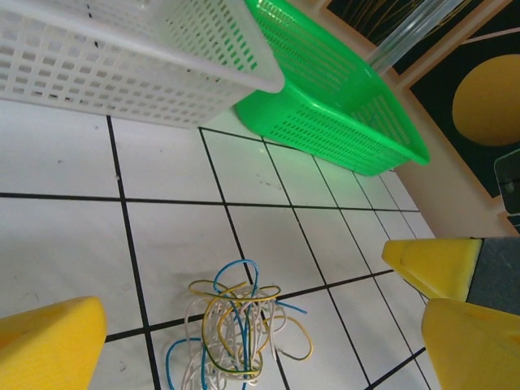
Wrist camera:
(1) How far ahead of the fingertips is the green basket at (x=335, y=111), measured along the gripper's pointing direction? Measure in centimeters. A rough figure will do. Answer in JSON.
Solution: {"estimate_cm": 30}
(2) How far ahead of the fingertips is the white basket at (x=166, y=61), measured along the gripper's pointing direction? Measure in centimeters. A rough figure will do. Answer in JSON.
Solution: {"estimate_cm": 16}
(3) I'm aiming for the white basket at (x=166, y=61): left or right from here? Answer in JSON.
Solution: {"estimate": "left"}
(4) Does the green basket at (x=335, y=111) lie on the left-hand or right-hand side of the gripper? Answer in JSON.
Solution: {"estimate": "right"}
